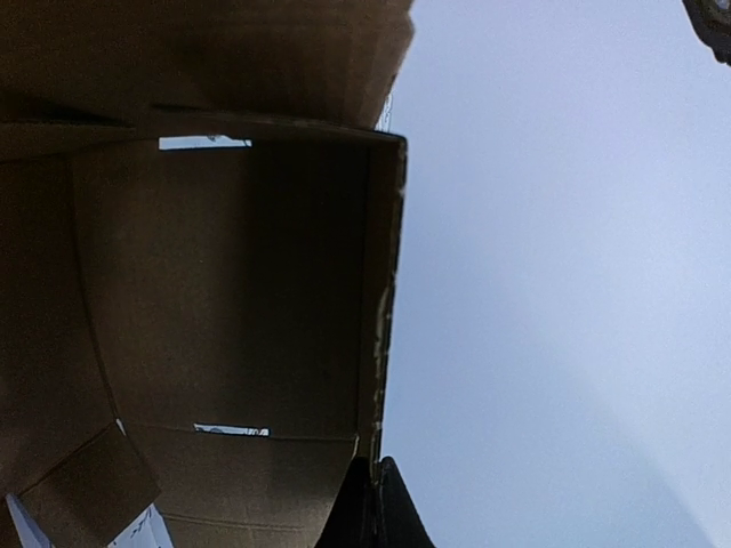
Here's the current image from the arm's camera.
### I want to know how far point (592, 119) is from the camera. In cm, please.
47.5 cm.

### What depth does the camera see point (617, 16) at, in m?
0.449 m.

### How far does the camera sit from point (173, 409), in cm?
12.8 cm.

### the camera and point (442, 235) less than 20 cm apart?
No.

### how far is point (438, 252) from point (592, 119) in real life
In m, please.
0.309 m.

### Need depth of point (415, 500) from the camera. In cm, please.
55.4 cm.

